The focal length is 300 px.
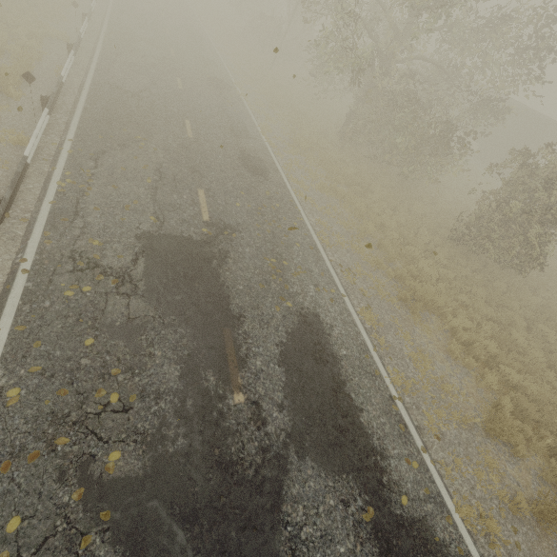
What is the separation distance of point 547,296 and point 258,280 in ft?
46.2

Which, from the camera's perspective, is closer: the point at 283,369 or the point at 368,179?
the point at 283,369

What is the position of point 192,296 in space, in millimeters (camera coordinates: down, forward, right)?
(381, 6467, -1836)

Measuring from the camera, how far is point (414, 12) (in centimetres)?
1436

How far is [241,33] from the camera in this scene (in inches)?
1114

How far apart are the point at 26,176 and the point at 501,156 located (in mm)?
33072

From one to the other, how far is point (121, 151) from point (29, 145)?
2264 mm

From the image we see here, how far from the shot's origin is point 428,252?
12.5 meters

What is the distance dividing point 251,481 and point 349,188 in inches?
498

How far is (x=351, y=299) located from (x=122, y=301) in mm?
5902

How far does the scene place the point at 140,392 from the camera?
4860mm

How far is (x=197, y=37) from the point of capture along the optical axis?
75.4 ft

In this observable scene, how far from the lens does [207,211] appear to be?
8.61 meters

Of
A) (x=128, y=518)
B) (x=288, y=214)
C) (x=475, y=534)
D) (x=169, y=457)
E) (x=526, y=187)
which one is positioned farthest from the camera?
(x=526, y=187)

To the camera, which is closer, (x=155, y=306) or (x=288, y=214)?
(x=155, y=306)

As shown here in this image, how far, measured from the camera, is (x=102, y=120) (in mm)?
10013

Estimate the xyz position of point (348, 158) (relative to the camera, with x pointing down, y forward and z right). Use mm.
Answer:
(-6547, 16546, 3815)

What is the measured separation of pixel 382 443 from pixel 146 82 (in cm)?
1618

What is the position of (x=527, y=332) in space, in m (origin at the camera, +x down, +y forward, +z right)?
(1.90, 10.95, 8.73)

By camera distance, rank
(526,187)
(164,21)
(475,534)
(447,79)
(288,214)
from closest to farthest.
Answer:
(475,534)
(288,214)
(526,187)
(447,79)
(164,21)

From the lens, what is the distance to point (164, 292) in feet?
20.6

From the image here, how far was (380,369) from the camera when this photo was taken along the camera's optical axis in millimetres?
7221
